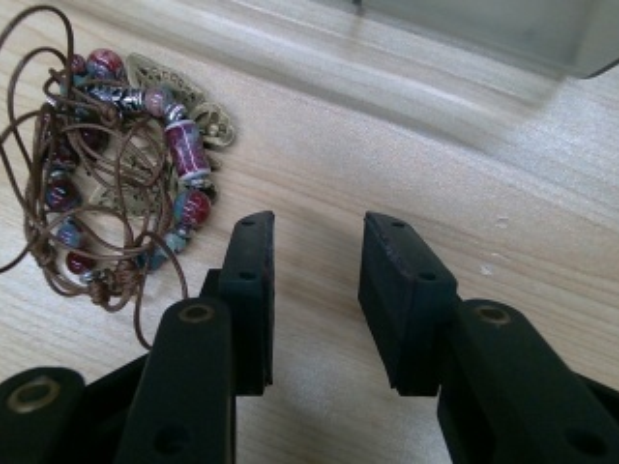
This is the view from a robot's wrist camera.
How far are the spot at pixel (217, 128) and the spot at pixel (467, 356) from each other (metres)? 0.089 metres
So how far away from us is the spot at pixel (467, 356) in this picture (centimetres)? 6.5 centimetres
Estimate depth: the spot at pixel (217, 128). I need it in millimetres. 120 millimetres
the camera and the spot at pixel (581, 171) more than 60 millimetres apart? Yes
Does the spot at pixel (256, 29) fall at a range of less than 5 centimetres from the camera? No
